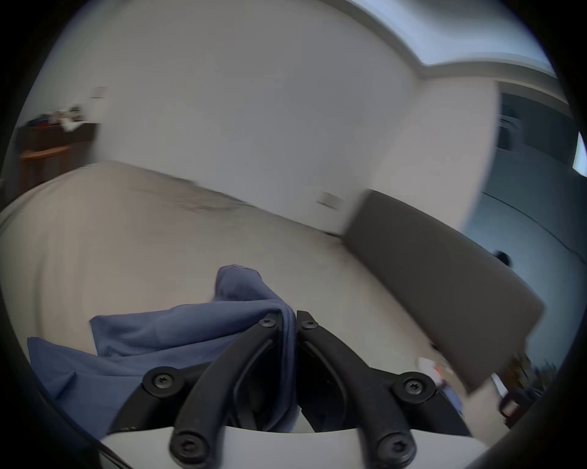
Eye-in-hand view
> Say the depth of point column 299, row 240. Tell me briefly.
About 99.9 cm from the camera.
> What is the distance between point column 398, row 164 and point column 352, row 207, measured point to point? Answer in a sentence.
The distance is about 52.5 cm.
> What is the distance between the camera and point column 398, row 164? Tell me briefly.
Around 114.8 cm.
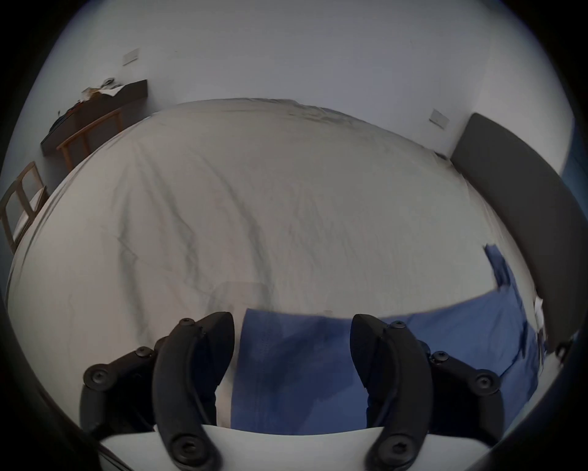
> Say the depth of point column 227, row 358. Tell me briefly.
About 8.5 cm from the camera.
> What is the distance between point column 171, row 283 and point column 209, row 191, measured point to point? Answer in a sentence.
The distance is about 13.5 cm.
> What is the distance between the camera and point column 209, row 191? Tell me briefly.
Around 21.4 cm.
